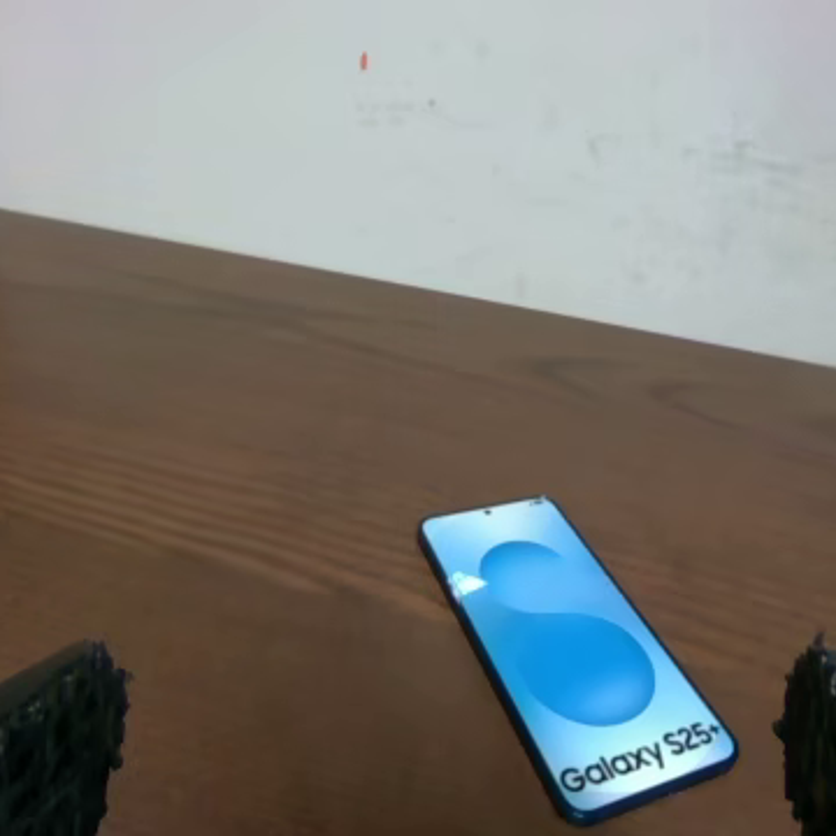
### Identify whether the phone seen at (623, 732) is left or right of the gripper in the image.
Right

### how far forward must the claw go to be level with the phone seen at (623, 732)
Roughly 12.6 cm

